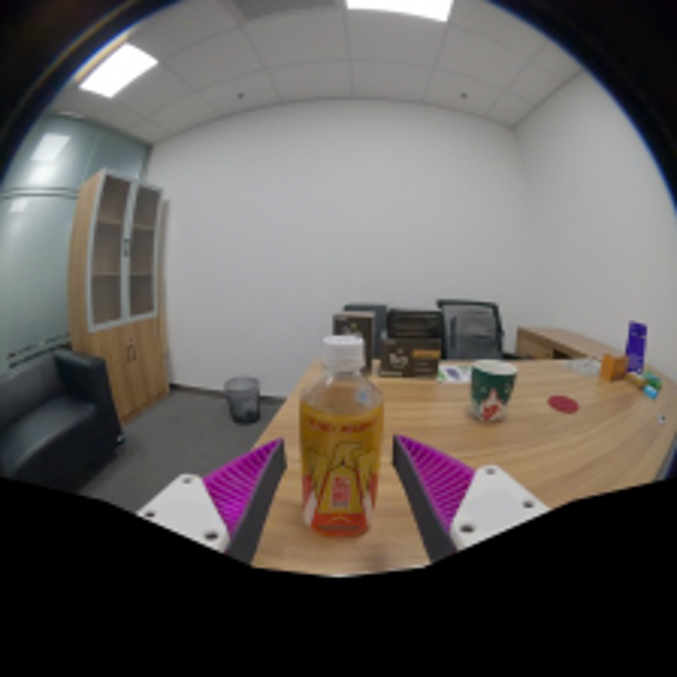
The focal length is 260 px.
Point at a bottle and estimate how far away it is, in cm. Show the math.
Pixel: (343, 415)
Edges: (300, 435), (382, 435)
Apparent size = 382 - 300 = 82 px
Real size ≈ 5.8 cm
Distance from the camera = focal length · real size / apparent size = 260 · 5.8 / 82 = 18.4 cm
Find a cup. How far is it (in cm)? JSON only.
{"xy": [491, 382], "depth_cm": 37.7}
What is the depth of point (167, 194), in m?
1.688
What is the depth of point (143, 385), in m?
1.639
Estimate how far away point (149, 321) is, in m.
1.714
